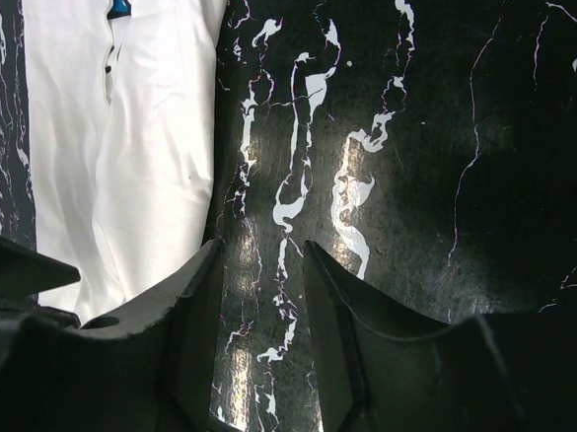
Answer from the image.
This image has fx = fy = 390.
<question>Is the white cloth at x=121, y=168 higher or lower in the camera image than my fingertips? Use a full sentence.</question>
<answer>The white cloth at x=121, y=168 is higher in the camera image.</answer>
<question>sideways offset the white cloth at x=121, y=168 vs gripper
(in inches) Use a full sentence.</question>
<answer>To line the gripper up with the white cloth, it needs to move 4.2 inches to the left.</answer>
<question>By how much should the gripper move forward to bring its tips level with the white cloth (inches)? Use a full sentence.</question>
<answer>The along-axis distance from the fingertips to the white cloth works out to 4.9 inches.</answer>
